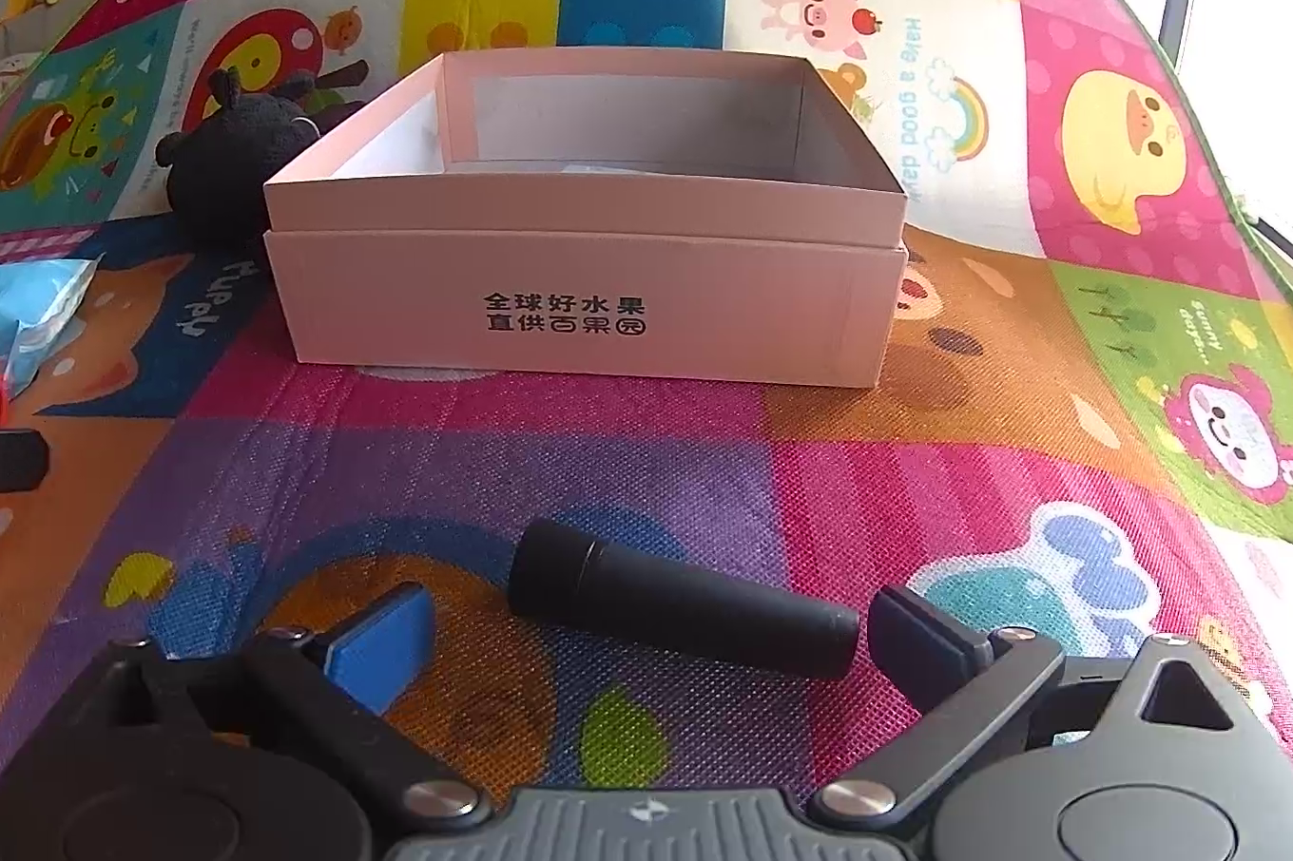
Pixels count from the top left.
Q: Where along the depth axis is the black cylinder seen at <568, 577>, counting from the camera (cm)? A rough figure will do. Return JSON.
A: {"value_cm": 14}
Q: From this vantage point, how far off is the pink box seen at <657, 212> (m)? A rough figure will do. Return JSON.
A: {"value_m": 0.19}
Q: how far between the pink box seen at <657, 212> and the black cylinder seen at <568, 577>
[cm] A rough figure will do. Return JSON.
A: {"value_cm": 10}
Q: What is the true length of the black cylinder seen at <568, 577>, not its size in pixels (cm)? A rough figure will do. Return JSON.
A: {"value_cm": 7}
